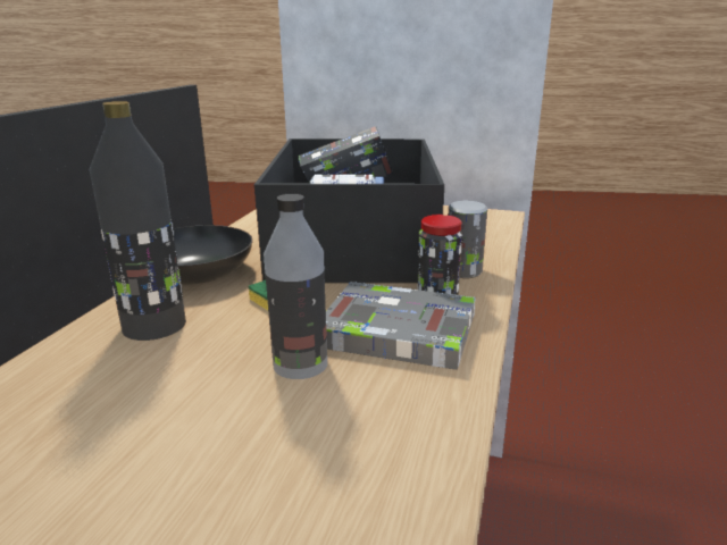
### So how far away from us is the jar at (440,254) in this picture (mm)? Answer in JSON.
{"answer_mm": 844}

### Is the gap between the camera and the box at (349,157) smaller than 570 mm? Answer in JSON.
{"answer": false}

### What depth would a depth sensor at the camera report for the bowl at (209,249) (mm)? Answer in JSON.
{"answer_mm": 1065}

